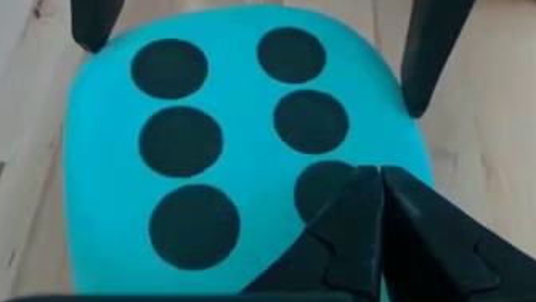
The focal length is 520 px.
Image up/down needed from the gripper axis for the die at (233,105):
up
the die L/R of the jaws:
left
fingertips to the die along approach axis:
12 millimetres
